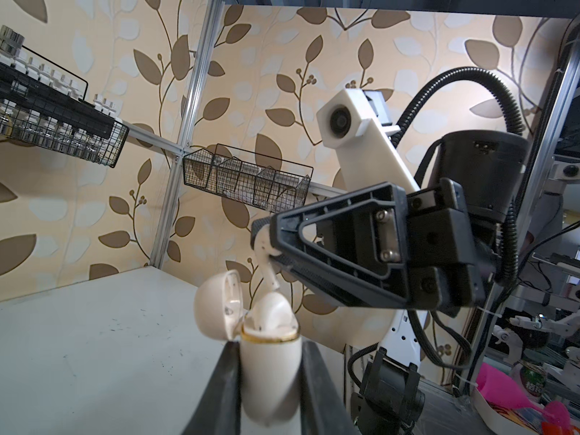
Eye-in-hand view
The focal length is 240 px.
What's the distance to the open charging case at (270, 380) from the camera position?
A. 72 mm
B. 115 mm
C. 297 mm
D. 185 mm
Answer:
A.
The surface at (195, 136) is how far from the camera?
A. 880 mm
B. 459 mm
Answer:
A.
Of the surface at (460, 269) and the surface at (45, 317), which sits deeper in the scene?
A. the surface at (460, 269)
B. the surface at (45, 317)
Answer:
B.
